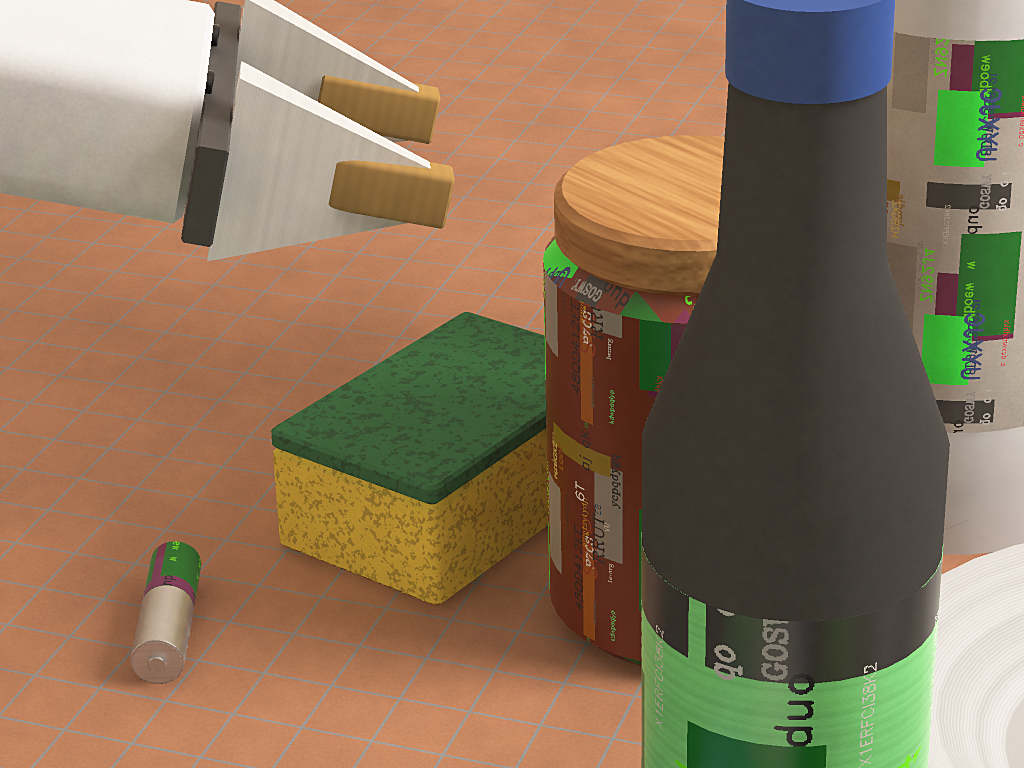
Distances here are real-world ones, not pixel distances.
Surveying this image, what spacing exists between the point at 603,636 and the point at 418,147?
0.37 meters

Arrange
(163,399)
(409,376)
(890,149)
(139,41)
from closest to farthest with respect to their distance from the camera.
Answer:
(139,41) → (890,149) → (409,376) → (163,399)

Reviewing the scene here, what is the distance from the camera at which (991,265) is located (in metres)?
0.66

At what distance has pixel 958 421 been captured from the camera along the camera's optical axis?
0.68 m

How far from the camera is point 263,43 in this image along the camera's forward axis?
52.2 cm

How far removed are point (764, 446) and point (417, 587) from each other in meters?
0.24

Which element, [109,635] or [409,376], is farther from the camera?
[409,376]

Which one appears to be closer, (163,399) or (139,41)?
(139,41)

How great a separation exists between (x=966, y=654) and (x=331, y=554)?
18.2 centimetres

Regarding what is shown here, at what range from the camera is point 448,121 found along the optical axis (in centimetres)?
100.0

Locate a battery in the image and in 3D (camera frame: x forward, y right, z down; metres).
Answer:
(166, 613), at (0.655, -0.093, 0.062)

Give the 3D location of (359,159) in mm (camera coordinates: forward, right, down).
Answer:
(477, -30, -44)

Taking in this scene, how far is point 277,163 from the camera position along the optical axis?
0.47m

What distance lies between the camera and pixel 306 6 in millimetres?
1129

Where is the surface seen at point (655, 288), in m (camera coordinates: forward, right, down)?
(0.595, 0.035, -0.023)

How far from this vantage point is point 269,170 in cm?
47.4

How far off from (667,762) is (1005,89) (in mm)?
226

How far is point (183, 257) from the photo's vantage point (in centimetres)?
88.9
